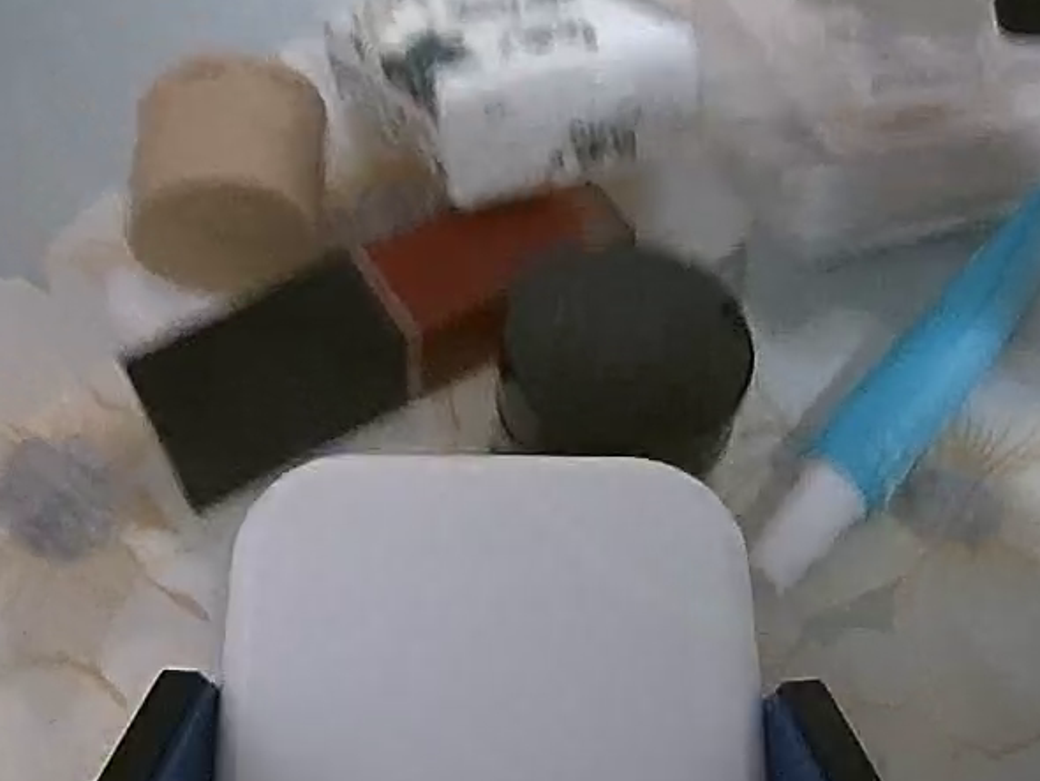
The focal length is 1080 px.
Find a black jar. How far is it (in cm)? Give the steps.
Pixel: (626, 369)
Edge pixels: (498, 333), (753, 371)
Apparent span = sqrt((753 - 498)**2 + (371 - 333)**2) = 258 px
Actual span ~ 4.0 cm
Depth = focal length * actual span / apparent span = 1080 * 4.0 / 258 = 16.7 cm
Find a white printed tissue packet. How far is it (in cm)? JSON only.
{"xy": [512, 87], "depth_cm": 18.1}
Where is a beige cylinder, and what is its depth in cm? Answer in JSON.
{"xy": [228, 175], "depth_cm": 18.4}
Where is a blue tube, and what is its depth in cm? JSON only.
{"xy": [935, 360], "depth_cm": 17.6}
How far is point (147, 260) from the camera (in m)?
0.190
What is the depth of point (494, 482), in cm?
12.6
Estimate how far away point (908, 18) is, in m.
0.212
